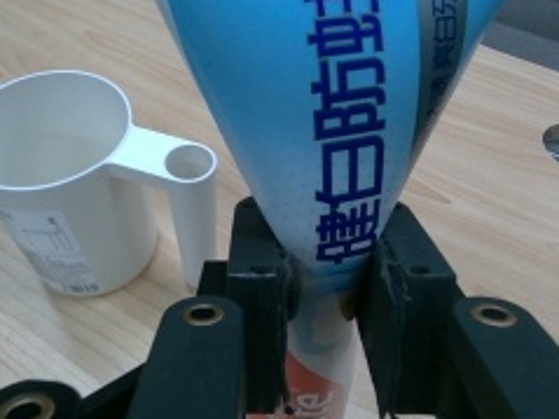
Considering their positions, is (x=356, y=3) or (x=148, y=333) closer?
(x=356, y=3)

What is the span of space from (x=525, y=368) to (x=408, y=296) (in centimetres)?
1.9

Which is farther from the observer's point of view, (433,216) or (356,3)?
(433,216)

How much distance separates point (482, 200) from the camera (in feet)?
1.089

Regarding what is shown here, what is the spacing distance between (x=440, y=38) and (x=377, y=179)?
21 millimetres

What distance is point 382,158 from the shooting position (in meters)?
0.072

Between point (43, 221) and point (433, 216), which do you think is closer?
point (43, 221)

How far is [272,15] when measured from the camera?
0.061 meters

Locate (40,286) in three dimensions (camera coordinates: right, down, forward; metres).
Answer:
(-0.134, 0.043, 0.283)

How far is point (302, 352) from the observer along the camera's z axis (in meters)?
0.099

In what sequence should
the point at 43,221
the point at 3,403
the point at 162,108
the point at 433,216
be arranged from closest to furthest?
the point at 3,403, the point at 43,221, the point at 433,216, the point at 162,108

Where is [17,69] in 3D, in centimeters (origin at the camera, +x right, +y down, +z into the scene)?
(-20.5, -11.0, 39.1)

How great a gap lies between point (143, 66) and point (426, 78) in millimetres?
370

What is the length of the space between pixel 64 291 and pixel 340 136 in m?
0.238

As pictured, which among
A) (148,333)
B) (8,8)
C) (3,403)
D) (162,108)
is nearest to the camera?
(3,403)

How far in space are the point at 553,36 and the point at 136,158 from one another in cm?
160.3

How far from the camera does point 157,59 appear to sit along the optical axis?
0.406 meters

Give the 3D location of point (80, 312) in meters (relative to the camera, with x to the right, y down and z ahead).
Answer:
(-0.107, 0.056, 0.274)

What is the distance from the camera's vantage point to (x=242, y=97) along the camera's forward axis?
67mm

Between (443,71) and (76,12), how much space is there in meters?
0.454

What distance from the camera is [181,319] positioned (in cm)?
7.1

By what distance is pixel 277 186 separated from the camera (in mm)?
75

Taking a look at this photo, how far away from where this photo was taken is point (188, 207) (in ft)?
0.709
